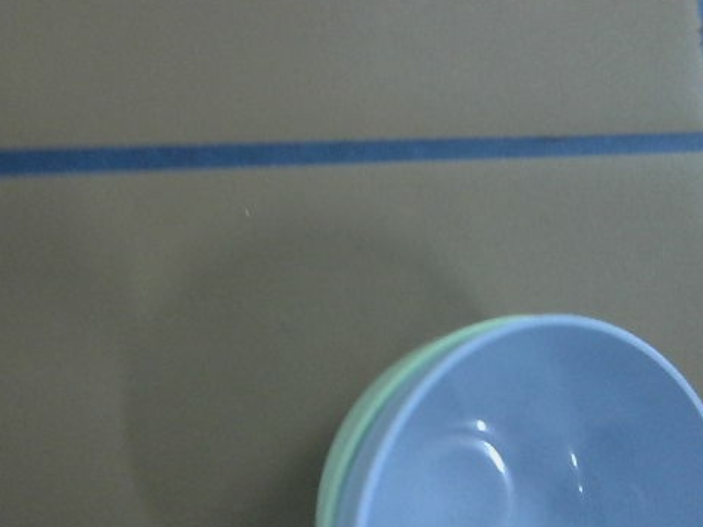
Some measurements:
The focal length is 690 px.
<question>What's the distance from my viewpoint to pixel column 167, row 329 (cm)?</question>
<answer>26.6 centimetres</answer>
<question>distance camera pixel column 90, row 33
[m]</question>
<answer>0.263 metres</answer>
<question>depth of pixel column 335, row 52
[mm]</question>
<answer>292 millimetres</answer>
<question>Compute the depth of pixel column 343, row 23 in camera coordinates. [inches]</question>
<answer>11.6 inches</answer>
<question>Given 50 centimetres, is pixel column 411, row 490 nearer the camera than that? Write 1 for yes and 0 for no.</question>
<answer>1</answer>
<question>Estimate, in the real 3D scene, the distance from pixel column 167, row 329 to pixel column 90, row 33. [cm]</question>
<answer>11.9 centimetres</answer>
